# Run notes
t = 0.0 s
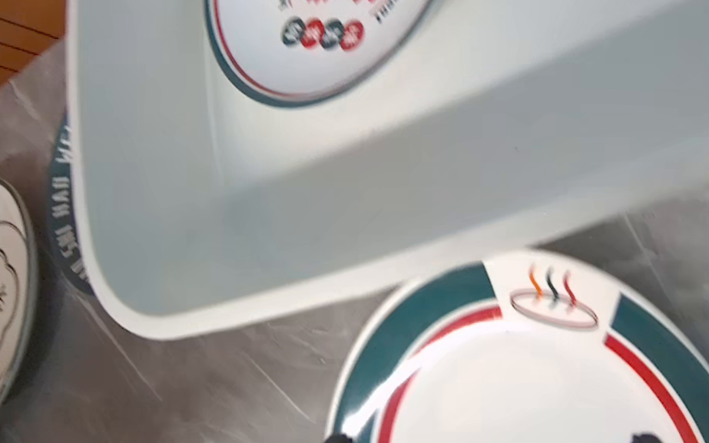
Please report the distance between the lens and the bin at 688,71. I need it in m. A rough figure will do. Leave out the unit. 0.19
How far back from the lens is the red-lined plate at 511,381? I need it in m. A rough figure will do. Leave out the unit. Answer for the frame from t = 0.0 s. 0.24
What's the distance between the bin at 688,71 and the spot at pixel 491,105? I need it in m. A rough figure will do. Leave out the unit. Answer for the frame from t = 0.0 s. 0.10
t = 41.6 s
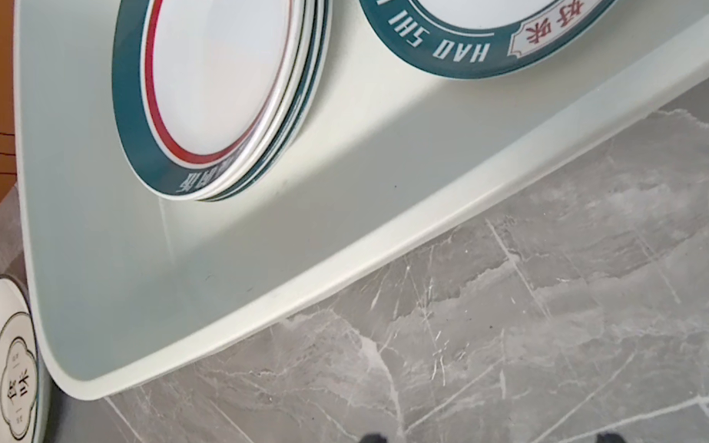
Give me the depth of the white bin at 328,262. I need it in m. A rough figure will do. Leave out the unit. 0.19
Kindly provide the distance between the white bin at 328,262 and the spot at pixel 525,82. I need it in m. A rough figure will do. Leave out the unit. 0.12
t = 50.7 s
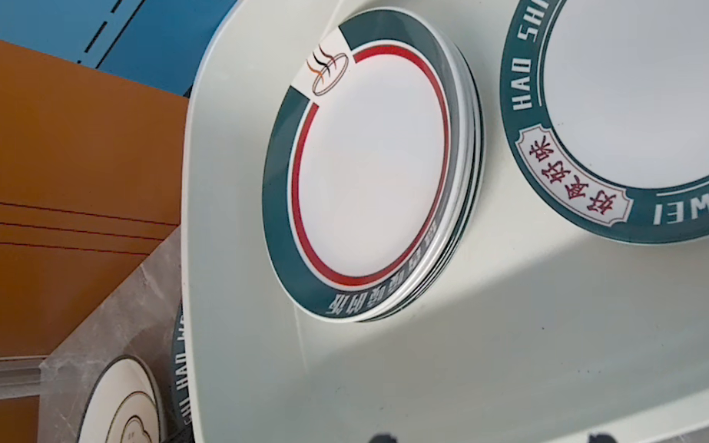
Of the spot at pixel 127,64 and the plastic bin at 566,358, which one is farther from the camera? spot at pixel 127,64
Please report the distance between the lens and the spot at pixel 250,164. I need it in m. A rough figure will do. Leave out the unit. 0.45
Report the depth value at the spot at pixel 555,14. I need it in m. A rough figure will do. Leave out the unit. 0.27
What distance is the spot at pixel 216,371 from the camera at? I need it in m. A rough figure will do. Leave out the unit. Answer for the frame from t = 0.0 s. 0.37
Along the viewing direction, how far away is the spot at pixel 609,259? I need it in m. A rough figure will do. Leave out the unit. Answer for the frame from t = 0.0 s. 0.22
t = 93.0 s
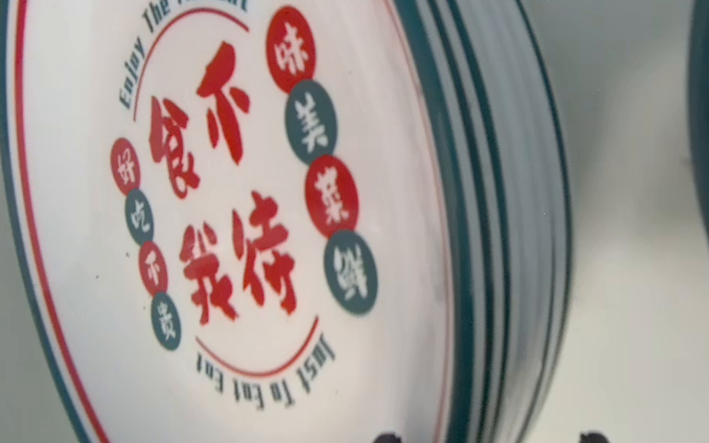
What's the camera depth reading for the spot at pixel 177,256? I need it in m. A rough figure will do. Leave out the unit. 0.18
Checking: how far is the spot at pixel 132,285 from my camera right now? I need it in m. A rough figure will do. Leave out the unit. 0.21
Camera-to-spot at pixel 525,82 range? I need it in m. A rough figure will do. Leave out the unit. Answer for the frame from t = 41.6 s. 0.23
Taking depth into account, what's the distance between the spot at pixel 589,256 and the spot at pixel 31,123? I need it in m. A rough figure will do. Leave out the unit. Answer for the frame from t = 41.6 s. 0.36
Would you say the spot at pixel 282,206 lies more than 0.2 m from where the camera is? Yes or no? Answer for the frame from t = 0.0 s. Yes.
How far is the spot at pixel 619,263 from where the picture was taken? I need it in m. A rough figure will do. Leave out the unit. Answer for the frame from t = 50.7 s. 0.25
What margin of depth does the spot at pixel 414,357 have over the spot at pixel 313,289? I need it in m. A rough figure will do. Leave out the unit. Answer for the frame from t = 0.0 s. 0.06
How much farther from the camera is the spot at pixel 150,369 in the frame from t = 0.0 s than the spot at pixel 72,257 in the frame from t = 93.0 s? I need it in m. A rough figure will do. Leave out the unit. 0.20
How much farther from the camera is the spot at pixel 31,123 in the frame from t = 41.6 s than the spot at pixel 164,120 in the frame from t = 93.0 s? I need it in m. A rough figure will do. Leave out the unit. 0.22
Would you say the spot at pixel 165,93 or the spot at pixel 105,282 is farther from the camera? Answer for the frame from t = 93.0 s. spot at pixel 105,282
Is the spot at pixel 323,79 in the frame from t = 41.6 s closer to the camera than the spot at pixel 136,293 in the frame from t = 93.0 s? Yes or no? No.
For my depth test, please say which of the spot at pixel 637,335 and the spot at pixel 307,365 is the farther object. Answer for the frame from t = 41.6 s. spot at pixel 307,365
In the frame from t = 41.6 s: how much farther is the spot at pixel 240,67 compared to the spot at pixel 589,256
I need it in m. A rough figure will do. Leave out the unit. 0.16
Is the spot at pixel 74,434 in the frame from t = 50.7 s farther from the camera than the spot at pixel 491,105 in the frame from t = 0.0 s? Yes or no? Yes.
